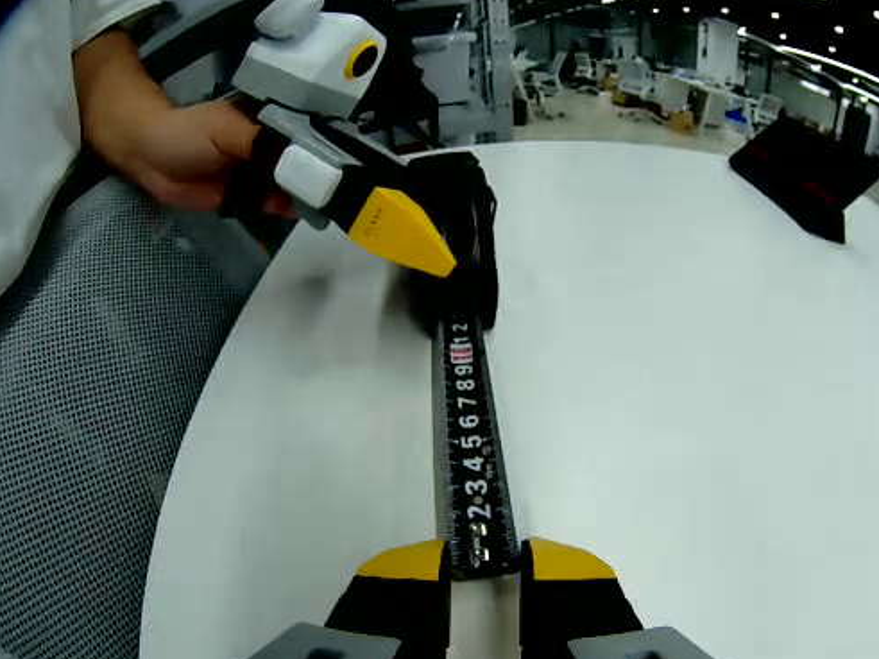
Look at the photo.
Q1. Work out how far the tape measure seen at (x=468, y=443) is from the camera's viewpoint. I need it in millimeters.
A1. Maybe 141 mm.

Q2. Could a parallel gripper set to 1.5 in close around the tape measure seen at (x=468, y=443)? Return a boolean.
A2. True

